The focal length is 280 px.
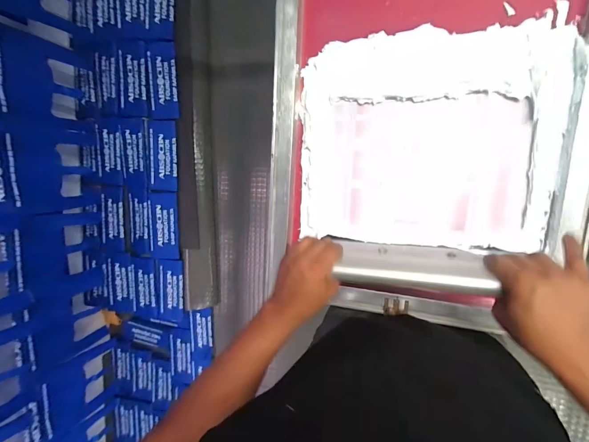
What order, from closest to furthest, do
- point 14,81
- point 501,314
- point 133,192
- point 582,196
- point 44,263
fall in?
point 501,314 → point 582,196 → point 14,81 → point 44,263 → point 133,192

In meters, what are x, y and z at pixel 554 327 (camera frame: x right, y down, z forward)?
(0.259, 0.106, 0.284)

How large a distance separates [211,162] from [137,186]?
38.7cm

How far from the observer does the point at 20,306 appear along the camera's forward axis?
1098 mm

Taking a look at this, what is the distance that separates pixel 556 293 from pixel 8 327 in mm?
1564

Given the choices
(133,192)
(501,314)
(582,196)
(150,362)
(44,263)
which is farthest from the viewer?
(150,362)

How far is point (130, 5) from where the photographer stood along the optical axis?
1256 millimetres

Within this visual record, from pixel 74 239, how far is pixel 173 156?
0.661m

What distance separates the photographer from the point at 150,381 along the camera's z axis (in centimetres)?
176.5

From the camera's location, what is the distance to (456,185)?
1.493 ft

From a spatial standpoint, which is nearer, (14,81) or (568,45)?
(568,45)

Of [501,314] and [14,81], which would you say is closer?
[501,314]

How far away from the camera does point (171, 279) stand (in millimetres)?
1495

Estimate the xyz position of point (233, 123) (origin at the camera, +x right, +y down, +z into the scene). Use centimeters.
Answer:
(-32.0, -51.3, 150.0)

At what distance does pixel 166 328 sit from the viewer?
1.684 metres

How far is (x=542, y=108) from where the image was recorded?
1.310 ft

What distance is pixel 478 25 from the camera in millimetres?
420

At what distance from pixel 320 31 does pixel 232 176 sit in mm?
1121

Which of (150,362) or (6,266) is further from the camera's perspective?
(150,362)

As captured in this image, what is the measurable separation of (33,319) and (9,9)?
44.91 inches

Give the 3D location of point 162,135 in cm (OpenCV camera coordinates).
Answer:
(-62.4, -40.5, 134.5)

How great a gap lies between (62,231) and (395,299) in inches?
57.87

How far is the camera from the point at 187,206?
4.681ft
